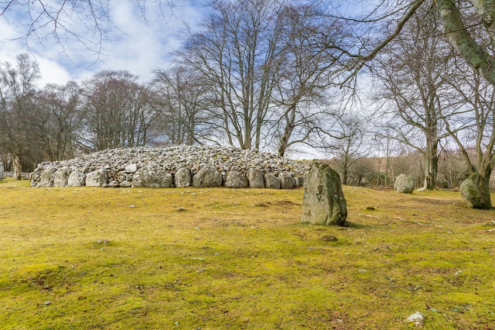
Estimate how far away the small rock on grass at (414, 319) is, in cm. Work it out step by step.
Edge pixels: (406, 318), (424, 318)
Real size ≈ 13.9 cm
Size in pixels = 424 - 406 = 18 px
Focal length ≈ 270 px
Depth = focal length * real size / size in pixels = 270 * 13.9 / 18 = 208.5 cm
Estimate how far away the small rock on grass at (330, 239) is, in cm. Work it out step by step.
Edge pixels: (320, 238), (337, 238)
Real size ≈ 29.9 cm
Size in pixels = 337 - 320 = 17 px
Depth = focal length * real size / size in pixels = 270 * 29.9 / 17 = 474.9 cm
